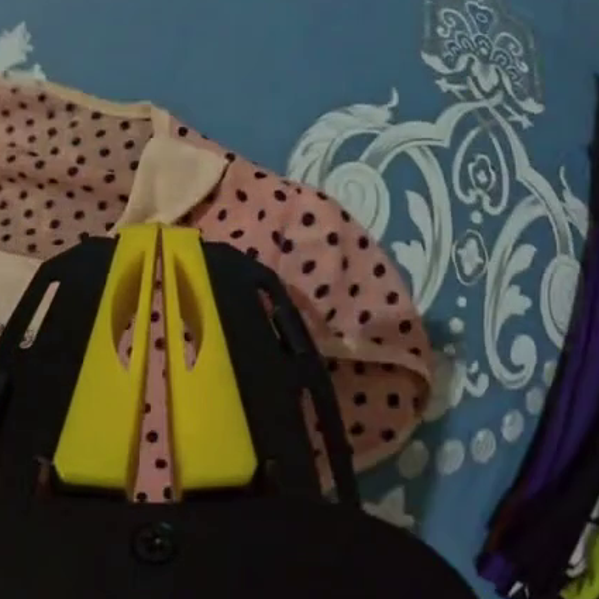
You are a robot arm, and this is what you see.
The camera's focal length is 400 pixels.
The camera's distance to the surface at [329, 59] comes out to 33.5 cm.
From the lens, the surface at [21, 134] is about 29.2 cm away.
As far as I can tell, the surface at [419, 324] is 29.5 cm from the camera.
